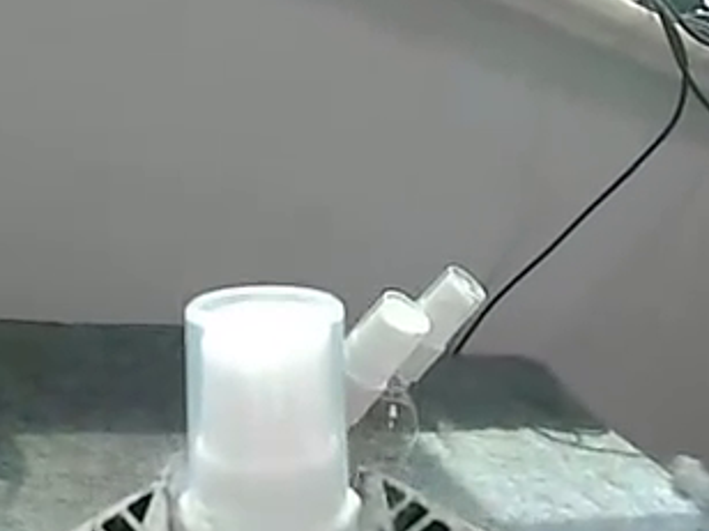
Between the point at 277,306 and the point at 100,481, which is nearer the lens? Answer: The point at 277,306.
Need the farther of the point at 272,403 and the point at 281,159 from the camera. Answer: The point at 281,159.
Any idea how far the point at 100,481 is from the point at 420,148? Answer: 33.8 cm.
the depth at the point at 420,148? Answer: 62.6 cm.
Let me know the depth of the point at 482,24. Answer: 60.9 cm.
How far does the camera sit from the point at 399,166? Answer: 62.5 cm.
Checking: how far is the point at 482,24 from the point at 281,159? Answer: 13.8 cm.
